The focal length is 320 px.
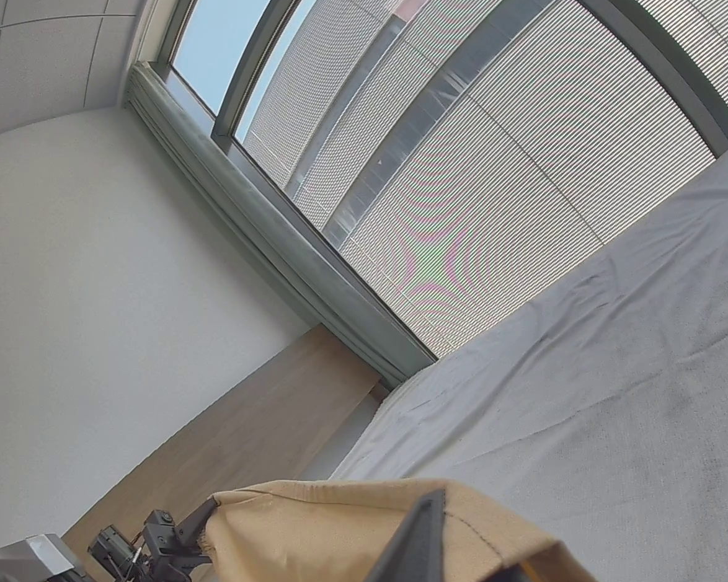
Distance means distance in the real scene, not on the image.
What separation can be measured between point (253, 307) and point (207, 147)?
0.83m

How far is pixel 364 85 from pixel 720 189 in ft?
4.02

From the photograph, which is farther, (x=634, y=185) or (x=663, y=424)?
(x=634, y=185)

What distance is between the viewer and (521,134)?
92.9 centimetres

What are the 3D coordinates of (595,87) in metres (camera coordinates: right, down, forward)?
(0.672, -0.671, 0.743)

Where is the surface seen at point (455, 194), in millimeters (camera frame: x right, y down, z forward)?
(322, -361, 1128)

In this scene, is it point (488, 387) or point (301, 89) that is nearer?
point (488, 387)

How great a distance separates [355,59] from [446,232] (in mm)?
792

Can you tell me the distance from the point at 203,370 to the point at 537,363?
1192 millimetres

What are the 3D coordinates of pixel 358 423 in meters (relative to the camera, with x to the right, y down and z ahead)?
(-0.039, 0.562, 1.317)

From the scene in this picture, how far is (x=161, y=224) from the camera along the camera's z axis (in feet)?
5.00

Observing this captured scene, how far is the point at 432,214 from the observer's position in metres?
1.21

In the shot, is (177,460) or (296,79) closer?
(177,460)

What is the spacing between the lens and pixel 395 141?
119.4 cm

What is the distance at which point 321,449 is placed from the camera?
1156mm

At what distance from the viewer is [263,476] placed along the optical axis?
3.255 ft

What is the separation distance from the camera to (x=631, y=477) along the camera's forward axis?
186 millimetres

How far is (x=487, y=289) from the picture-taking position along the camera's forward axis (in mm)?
1177

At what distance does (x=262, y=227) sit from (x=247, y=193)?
0.18 metres

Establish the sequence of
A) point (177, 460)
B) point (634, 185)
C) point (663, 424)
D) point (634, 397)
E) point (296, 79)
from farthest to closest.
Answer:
1. point (296, 79)
2. point (177, 460)
3. point (634, 185)
4. point (634, 397)
5. point (663, 424)

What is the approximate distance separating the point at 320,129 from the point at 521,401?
134.8 centimetres

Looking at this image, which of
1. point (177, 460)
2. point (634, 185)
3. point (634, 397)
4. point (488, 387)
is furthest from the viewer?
point (177, 460)

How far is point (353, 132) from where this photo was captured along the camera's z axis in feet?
4.21
